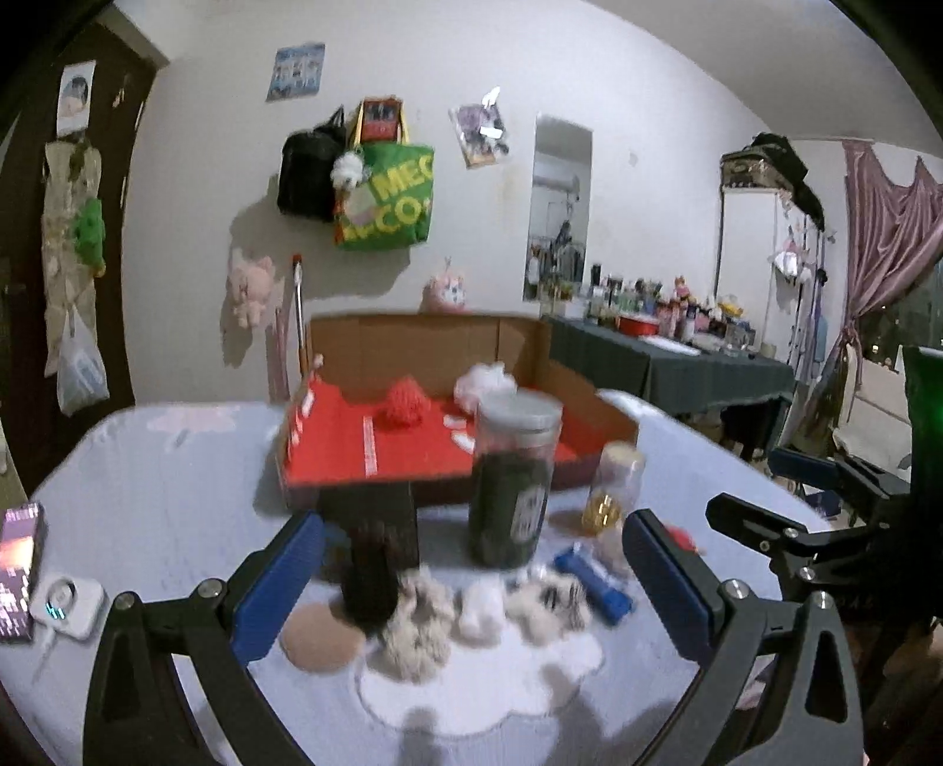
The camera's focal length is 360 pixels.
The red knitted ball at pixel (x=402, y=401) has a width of 5.7 cm.
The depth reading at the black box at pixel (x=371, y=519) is 20.7 cm.
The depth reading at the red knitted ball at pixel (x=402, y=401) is 44.1 cm.
